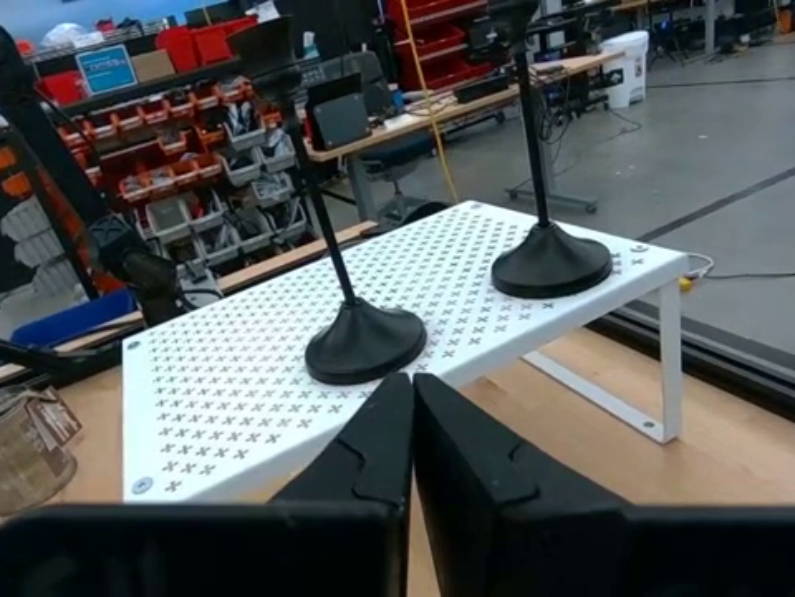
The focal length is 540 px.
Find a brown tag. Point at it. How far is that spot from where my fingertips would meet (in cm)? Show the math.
Where the fingertips would meet: at (405, 392), depth ≈ 10.9 cm
Brown tag: at (55, 420), depth ≈ 49.4 cm
Forward = object depth - fingertip depth = 49.4 - 10.9 = 38.5 cm
Right of the fingertips ≈ -28.6 cm
Down from the fingertips ≈ 9.2 cm
Distance = √(forward² + right² + down²) = √(38.5² + (-28.6)² + 9.2²) = 48.8 cm
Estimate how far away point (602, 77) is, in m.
4.412
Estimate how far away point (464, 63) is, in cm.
386.4
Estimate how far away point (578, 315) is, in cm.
28.5
